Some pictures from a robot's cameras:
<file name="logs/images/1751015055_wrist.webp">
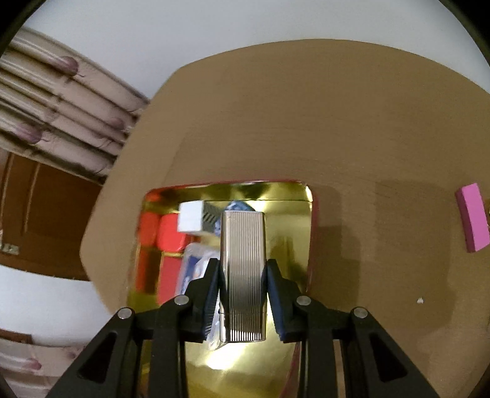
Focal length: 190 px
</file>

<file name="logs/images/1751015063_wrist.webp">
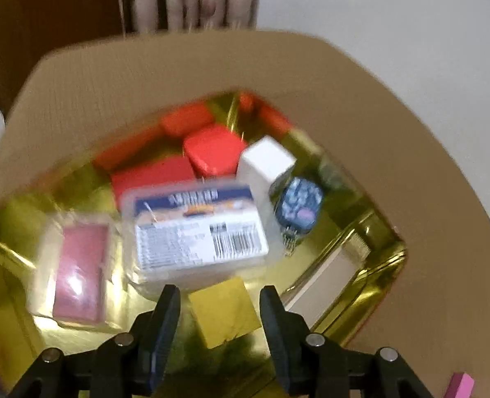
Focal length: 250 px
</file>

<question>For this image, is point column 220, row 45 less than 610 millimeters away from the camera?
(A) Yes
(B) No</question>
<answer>A</answer>
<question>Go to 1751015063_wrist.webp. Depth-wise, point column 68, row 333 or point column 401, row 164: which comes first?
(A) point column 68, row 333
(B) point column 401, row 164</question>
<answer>A</answer>
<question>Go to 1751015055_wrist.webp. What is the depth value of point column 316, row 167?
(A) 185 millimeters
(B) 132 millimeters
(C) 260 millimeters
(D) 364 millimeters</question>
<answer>A</answer>
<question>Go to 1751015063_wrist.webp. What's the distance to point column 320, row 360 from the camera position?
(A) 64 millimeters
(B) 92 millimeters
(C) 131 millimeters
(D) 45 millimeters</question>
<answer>A</answer>
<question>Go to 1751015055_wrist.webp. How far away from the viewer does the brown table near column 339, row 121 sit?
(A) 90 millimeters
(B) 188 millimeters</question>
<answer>B</answer>
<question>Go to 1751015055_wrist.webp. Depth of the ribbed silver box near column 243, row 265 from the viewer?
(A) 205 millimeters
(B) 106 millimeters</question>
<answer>B</answer>
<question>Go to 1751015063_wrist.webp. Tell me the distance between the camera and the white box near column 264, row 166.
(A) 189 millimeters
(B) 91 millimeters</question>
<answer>A</answer>
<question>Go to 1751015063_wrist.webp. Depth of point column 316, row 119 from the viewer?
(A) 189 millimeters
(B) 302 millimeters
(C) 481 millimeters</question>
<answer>B</answer>
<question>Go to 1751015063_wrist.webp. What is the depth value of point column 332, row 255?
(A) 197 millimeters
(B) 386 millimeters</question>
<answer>A</answer>
